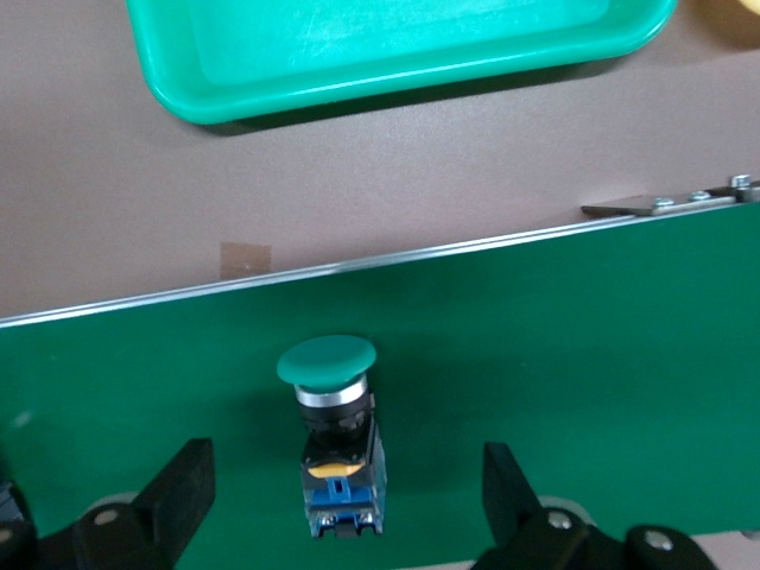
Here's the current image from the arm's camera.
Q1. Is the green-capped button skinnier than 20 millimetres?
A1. No

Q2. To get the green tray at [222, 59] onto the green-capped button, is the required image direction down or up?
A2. down

